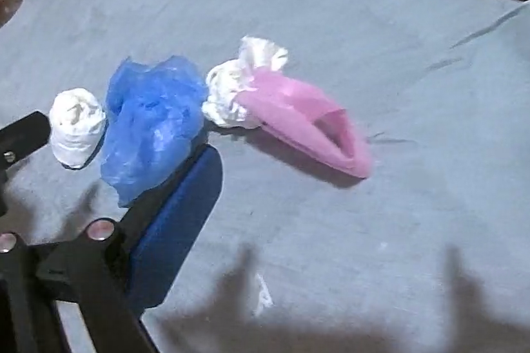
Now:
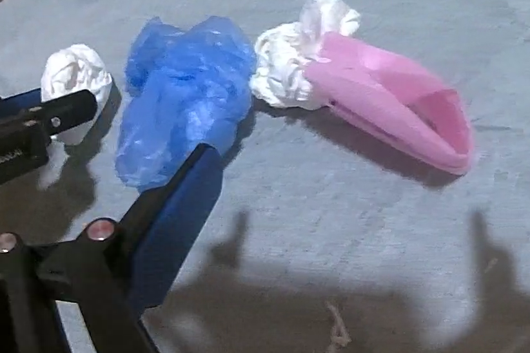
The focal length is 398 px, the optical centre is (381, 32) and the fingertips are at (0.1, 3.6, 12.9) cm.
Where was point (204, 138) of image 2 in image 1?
[164, 149]
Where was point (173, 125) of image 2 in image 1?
[142, 140]
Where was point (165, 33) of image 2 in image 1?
[136, 69]
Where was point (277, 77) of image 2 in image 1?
[222, 103]
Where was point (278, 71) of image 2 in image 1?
[222, 99]
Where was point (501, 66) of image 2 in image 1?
[407, 89]
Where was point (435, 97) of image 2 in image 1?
[332, 116]
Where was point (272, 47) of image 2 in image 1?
[219, 79]
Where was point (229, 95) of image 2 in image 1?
[185, 117]
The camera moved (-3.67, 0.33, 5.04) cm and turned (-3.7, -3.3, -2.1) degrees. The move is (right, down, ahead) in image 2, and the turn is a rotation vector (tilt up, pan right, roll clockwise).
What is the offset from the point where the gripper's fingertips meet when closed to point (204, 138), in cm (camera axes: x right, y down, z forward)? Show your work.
Same point in image 1: (164, 149)
Lens distortion: too large to triangulate
Depth ≈ 15.9 cm
Right of the camera ≈ -7.9 cm
Down from the camera ≈ 4.7 cm
Offset = (right, down, depth) − fingertips = (-7.9, 4.7, 15.9) − (0.1, 3.6, 12.9) = (-8.0, 1.1, 3.0) cm
Between the fingers? no
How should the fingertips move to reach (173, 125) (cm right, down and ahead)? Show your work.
Same point in image 1: (142, 140)
Lens distortion: too large to triangulate
Depth ≈ 15.7 cm
Right of the camera ≈ -9.3 cm
Down from the camera ≈ 4.2 cm
Offset = (right, down, depth) − fingertips = (-9.3, 4.2, 15.7) − (0.1, 3.6, 12.9) = (-9.4, 0.6, 2.8) cm
Between the fingers? no
